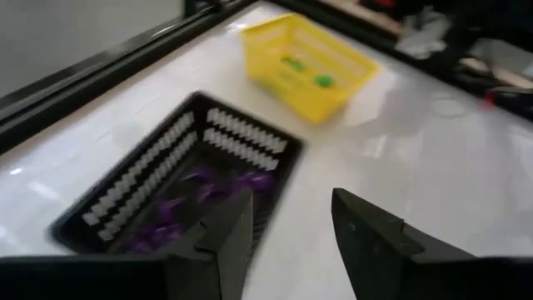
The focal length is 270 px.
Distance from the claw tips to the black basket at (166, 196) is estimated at 6.1 inches.
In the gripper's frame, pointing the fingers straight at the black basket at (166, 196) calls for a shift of 3.8 inches to the left and 2.3 inches down.
